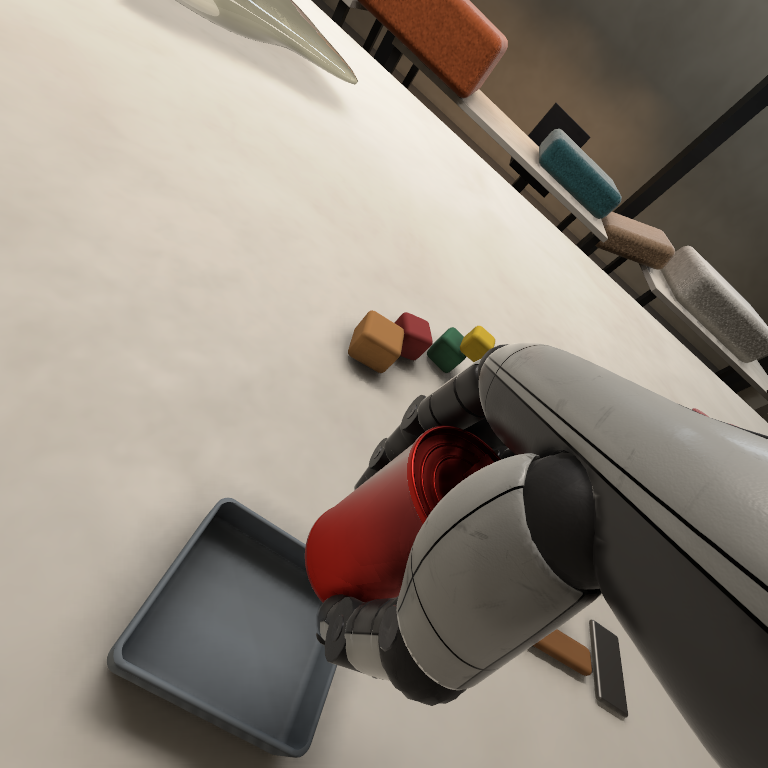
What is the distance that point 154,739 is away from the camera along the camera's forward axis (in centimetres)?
25.9

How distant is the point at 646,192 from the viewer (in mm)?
4543

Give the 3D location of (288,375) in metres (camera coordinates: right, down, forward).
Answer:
(-0.111, -0.010, 0.479)

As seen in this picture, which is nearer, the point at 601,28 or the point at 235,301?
the point at 235,301

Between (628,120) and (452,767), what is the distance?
6.288m

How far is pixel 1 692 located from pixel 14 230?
378 mm

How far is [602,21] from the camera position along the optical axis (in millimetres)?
4395

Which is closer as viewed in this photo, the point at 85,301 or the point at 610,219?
the point at 85,301

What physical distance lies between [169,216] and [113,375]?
24.7cm

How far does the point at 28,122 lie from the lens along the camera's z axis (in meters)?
0.468

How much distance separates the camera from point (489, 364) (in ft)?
0.521

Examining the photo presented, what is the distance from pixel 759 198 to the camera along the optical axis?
16.175ft

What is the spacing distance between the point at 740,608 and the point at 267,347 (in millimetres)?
470

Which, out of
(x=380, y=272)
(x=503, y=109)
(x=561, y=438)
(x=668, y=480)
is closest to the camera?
(x=668, y=480)

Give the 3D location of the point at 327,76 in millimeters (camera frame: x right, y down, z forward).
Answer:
(-154, -840, 1129)

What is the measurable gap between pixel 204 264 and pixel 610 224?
356.8 centimetres

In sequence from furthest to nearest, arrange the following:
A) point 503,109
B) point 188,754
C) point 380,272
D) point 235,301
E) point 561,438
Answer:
point 503,109 → point 380,272 → point 235,301 → point 188,754 → point 561,438

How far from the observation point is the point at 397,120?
1.271 m

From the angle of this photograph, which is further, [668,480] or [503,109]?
[503,109]

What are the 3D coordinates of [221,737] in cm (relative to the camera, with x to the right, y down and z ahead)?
(-10.9, 23.7, 27.7)

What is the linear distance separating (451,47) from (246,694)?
330.0 centimetres

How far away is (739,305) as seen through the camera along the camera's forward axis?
3124mm

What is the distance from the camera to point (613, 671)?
1.646 ft
